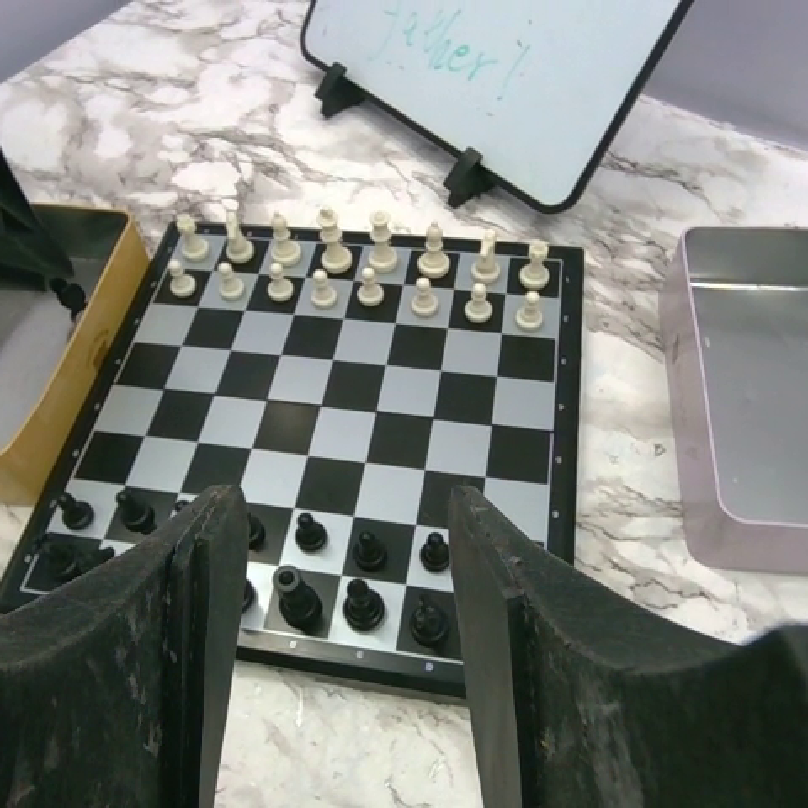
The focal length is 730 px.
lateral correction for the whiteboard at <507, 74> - Right
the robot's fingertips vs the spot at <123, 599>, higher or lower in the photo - Higher
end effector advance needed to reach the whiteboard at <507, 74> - 39 centimeters
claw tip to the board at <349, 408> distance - 26 centimeters
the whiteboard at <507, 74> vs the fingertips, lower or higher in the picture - Higher
